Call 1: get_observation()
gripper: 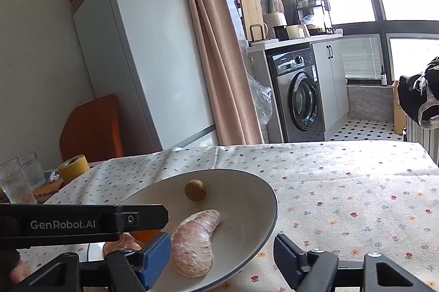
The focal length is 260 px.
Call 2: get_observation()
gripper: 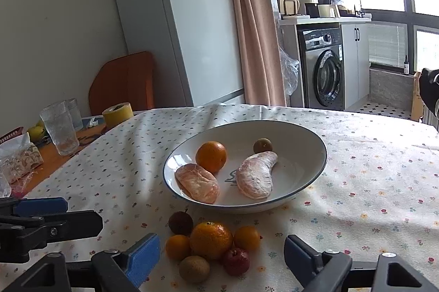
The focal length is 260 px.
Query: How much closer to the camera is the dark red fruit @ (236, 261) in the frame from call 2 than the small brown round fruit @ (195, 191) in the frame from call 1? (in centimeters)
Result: 11.0cm
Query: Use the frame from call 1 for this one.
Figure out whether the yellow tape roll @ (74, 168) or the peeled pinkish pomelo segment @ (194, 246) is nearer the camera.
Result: The peeled pinkish pomelo segment
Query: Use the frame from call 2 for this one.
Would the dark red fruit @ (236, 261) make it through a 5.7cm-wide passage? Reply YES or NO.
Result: YES
